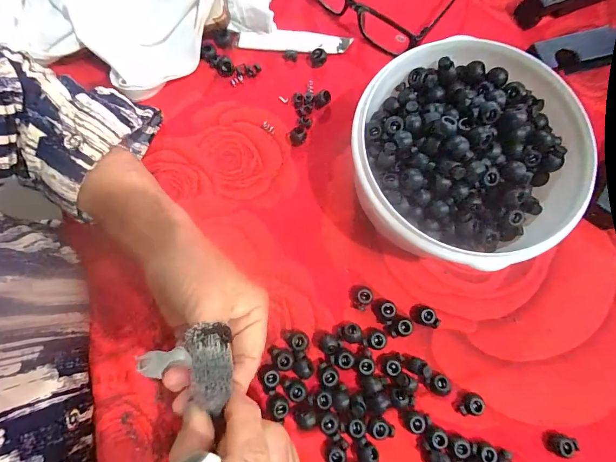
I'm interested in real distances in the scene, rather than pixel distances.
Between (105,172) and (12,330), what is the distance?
0.369 feet

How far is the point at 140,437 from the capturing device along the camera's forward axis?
24.9 cm

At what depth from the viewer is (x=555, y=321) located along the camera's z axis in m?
0.274

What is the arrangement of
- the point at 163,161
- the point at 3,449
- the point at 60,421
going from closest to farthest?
the point at 3,449 → the point at 60,421 → the point at 163,161

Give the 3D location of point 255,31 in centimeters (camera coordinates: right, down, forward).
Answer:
(-5.0, -19.0, 32.2)

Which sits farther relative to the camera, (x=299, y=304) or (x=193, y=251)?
(x=299, y=304)

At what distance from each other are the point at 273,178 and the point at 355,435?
0.700ft

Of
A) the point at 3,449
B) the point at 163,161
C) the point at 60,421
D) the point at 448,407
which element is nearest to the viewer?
the point at 3,449

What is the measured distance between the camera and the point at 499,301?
0.918 feet

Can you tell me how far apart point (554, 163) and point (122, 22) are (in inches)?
14.46

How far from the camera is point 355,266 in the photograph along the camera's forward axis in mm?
286

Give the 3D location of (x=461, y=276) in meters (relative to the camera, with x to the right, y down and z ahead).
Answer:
(0.129, 0.038, 0.285)

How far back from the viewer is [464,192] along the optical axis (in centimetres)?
25.0

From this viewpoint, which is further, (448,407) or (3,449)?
(448,407)

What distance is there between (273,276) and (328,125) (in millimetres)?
147

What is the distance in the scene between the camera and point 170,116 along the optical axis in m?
0.306

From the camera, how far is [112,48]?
0.286 meters

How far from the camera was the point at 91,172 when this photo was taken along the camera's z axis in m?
0.239

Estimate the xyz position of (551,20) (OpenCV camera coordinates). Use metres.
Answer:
(0.246, -0.212, 0.341)

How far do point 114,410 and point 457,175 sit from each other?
0.302m

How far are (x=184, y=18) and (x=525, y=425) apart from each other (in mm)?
434

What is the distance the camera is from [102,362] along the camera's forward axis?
25.6 centimetres

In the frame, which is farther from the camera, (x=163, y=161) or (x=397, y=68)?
(x=163, y=161)
